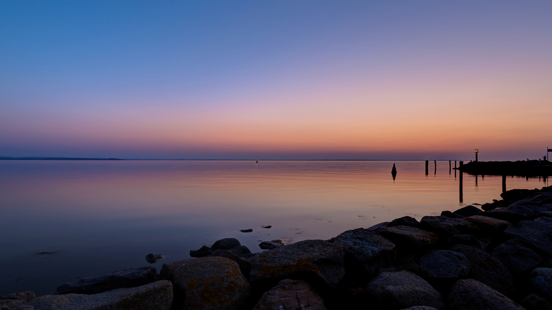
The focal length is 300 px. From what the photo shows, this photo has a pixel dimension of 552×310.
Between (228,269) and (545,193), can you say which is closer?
(228,269)

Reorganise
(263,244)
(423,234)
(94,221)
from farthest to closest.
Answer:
(94,221) → (263,244) → (423,234)

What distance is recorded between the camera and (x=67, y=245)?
1139 cm

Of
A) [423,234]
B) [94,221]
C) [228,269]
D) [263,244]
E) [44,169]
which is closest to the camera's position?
[228,269]

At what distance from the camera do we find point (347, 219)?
1498 cm

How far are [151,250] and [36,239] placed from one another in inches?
197

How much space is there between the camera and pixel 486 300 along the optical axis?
342 cm

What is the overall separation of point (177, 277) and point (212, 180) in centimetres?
3463

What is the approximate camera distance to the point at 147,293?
3610 mm

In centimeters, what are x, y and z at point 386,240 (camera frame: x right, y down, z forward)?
(201, 156, 535)

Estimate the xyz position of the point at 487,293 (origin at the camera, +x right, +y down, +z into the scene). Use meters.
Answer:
(2.61, 1.72, 3.54)

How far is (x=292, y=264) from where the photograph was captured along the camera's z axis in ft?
14.4

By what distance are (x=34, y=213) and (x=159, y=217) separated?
23.0ft

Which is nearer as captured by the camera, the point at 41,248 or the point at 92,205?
the point at 41,248

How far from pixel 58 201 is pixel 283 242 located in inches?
710

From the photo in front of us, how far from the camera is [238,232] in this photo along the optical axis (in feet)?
44.0

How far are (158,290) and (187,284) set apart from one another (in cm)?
49

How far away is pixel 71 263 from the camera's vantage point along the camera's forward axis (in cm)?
948

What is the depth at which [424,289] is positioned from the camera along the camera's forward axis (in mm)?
3929

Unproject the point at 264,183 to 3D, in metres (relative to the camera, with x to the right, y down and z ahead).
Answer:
(-1.20, 3.31, 34.82)

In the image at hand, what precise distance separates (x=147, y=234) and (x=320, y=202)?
11.4 metres

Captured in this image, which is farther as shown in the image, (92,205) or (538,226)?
(92,205)

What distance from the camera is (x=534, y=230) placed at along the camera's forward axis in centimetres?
601
